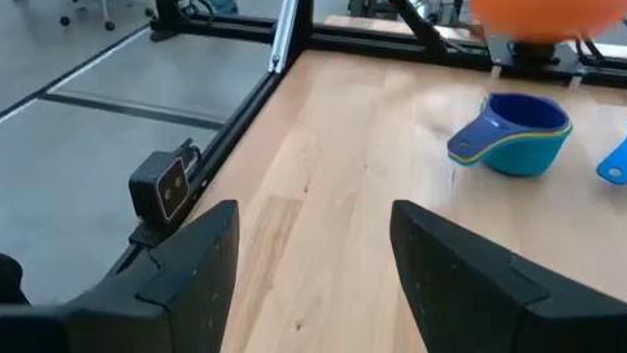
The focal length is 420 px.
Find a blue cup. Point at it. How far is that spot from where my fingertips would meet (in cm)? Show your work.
Where the fingertips would meet: pixel (322, 223), depth ≈ 10.9 cm
Blue cup: pixel (512, 139), depth ≈ 39.8 cm
Ahead = object depth - fingertip depth = 39.8 - 10.9 = 28.9 cm
Right of the fingertips ≈ 20.8 cm
Down from the fingertips ≈ -3.0 cm
Total distance = sqrt(ahead^2 + right^2 + down^2) = sqrt(28.9^2 + 20.8^2 + (-3.0)^2) = 35.7 cm
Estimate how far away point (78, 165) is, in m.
1.73
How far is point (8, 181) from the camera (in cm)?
164.9
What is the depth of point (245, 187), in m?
0.42
